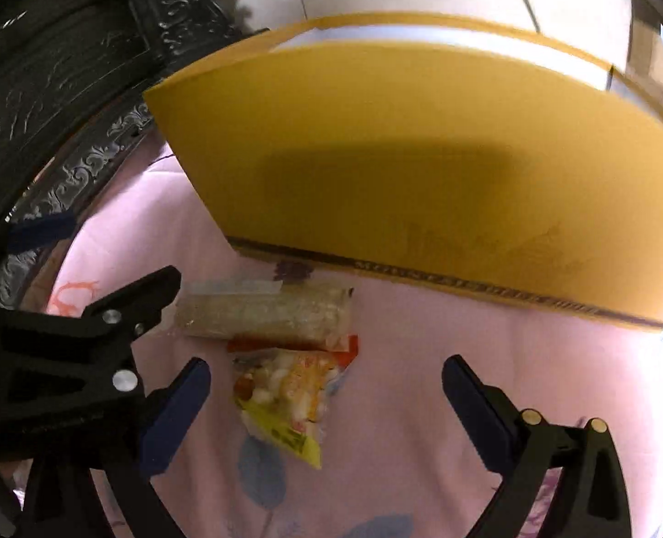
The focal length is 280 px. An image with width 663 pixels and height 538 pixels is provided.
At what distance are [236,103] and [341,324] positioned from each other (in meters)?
0.10

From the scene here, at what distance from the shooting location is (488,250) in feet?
0.35

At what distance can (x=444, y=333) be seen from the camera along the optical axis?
0.14 meters

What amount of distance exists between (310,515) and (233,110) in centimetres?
17.7

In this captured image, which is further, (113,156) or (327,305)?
(113,156)

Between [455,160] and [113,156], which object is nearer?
[455,160]

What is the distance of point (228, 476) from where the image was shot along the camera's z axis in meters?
0.11

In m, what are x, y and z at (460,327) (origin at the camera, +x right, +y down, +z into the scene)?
(0.068, 0.030, 0.136)

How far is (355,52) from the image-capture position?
0.06m

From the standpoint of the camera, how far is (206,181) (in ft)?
0.42

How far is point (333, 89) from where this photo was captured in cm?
7.3

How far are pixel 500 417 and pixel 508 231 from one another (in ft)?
0.22

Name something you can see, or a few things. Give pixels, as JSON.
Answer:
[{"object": "clear bag", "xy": [266, 314]}]

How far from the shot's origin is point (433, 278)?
5.42 inches

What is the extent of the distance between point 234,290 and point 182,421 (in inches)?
3.45

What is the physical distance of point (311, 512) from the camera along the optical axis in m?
0.10

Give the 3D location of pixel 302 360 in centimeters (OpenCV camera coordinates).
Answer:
(-1.2, 4.0, 11.7)

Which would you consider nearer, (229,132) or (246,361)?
(229,132)
